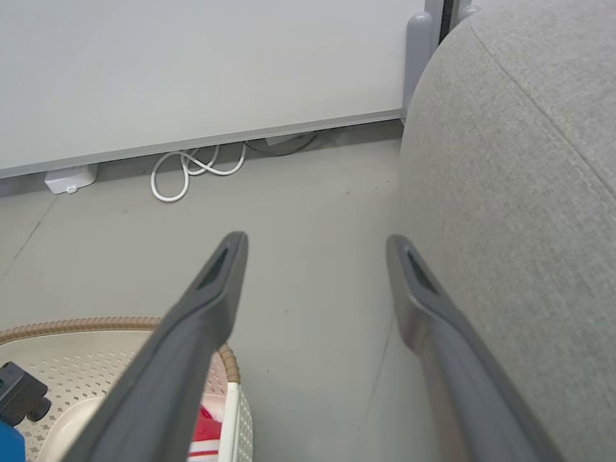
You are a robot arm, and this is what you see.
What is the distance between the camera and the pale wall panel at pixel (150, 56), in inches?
approximately 21.7 in
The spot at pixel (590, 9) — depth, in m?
approximately 0.204 m
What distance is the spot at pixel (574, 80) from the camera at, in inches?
approximately 6.7 in
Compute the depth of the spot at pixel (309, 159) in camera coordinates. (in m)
approximately 0.712 m
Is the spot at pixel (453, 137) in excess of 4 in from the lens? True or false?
true
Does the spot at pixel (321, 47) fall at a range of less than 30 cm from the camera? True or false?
false
